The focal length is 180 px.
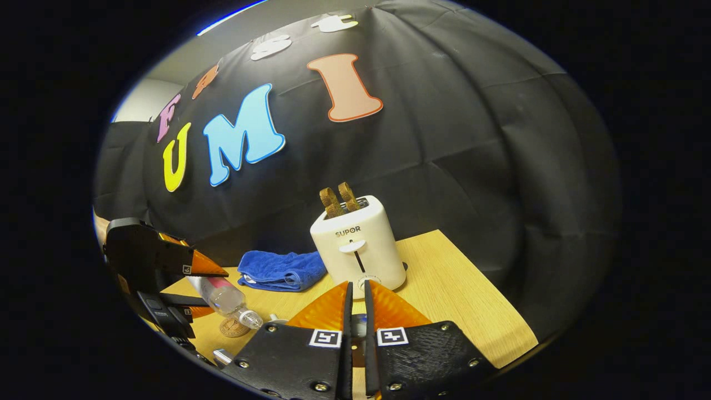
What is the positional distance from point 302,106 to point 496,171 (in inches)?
22.72

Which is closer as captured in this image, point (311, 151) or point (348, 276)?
point (348, 276)

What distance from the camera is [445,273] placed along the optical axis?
0.26 meters

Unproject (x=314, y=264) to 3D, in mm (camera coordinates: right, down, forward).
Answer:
(-99, 165, 400)

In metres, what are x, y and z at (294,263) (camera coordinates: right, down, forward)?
(-0.162, 0.177, 0.429)

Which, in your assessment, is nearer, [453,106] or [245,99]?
[453,106]

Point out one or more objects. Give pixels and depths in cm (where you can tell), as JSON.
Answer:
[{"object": "cream toaster", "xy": [358, 246], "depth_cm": 23.2}, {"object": "bottle", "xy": [225, 296]}, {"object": "coaster", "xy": [233, 328]}, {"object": "folded blue cloth", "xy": [280, 269]}, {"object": "teapot lid", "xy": [358, 321]}, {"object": "wooden table", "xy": [460, 300], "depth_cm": 18.1}]

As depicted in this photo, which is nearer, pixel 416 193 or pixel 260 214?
pixel 416 193

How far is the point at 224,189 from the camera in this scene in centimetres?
47.9

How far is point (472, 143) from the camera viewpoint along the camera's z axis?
367mm

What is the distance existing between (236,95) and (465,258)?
889 millimetres

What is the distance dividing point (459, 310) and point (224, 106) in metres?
0.91

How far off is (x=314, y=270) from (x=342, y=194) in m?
0.21

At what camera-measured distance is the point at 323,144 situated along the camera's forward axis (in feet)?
1.48

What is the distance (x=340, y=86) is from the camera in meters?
0.42

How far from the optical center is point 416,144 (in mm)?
438

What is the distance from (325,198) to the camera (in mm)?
321

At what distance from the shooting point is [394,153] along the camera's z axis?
1.480ft
